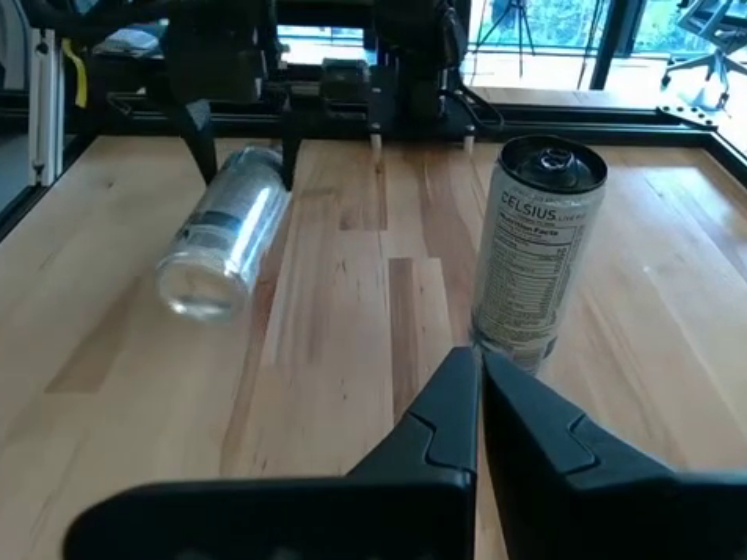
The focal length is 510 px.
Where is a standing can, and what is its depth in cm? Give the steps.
Pixel: (539, 250)
Opposite edges: (482, 233), (576, 264)
Size in pixels = √((576 − 482)² + (264 − 233)²) = 99 px
Actual size ≈ 5.2 cm
Depth = focal length × actual size ÷ size in pixels = 510 × 5.2 ÷ 99 = 26.8 cm
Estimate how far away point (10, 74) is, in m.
1.304
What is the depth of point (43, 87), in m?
0.478
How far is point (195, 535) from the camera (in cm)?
3.6
